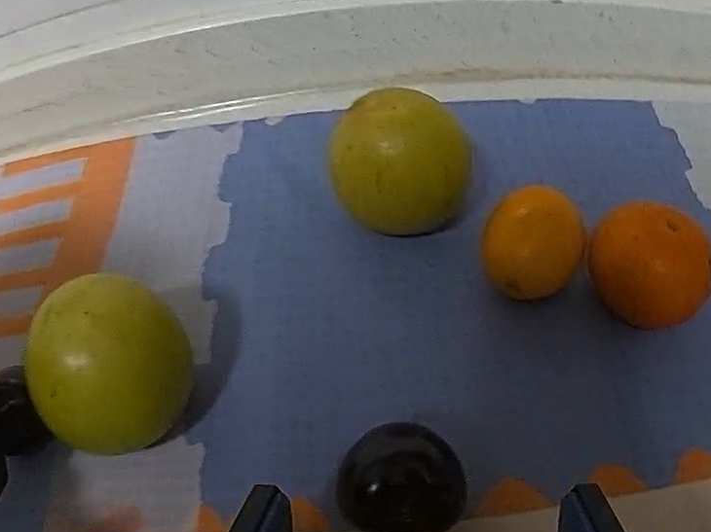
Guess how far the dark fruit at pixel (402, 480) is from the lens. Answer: 13.1 cm
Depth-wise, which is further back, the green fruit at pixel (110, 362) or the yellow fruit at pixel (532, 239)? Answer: The yellow fruit
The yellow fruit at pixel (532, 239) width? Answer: 3.0 cm
